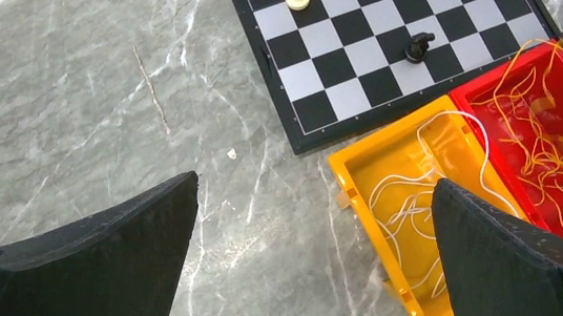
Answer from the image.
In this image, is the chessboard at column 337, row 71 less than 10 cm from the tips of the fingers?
Nope.
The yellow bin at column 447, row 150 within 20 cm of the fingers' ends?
Nope.
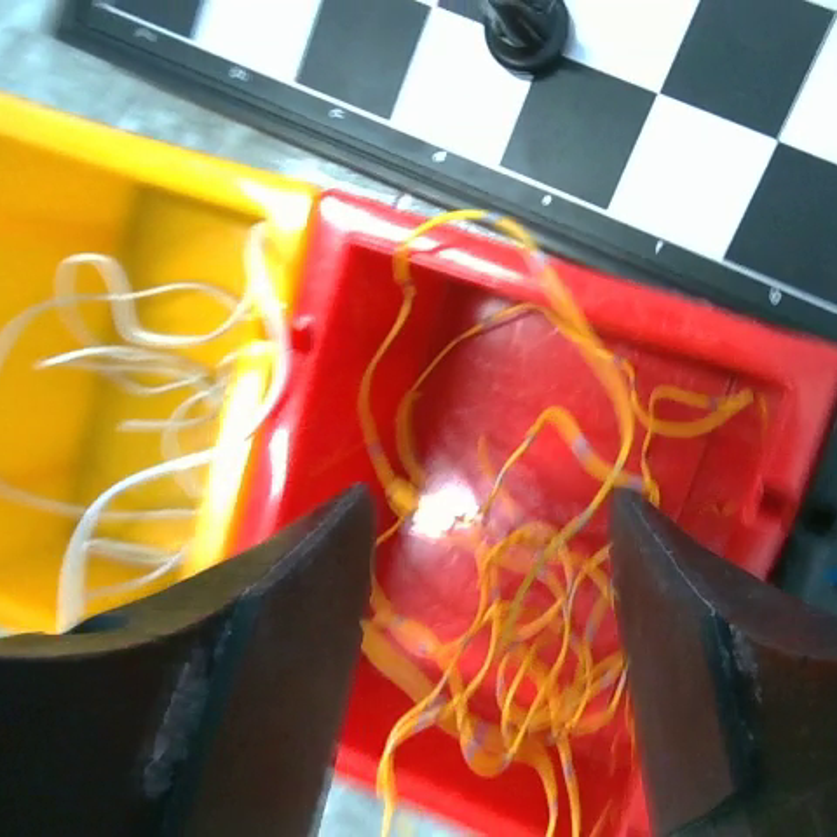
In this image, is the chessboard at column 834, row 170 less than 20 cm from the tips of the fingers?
Yep.
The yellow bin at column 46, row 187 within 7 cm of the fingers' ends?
Nope.
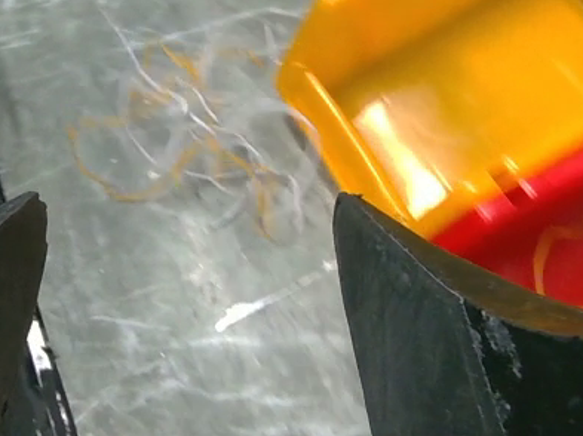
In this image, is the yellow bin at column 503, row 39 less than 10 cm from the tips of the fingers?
Nope.
